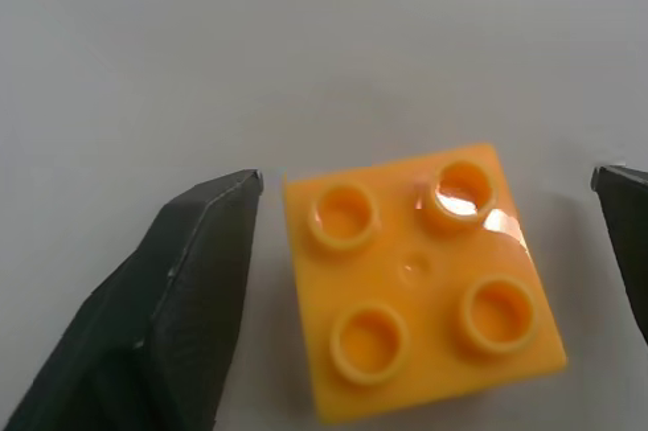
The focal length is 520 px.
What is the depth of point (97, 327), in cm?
5.8
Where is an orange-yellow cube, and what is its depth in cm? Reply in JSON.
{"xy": [422, 300], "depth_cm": 7.7}
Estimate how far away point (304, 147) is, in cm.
11.8
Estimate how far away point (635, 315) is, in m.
0.085
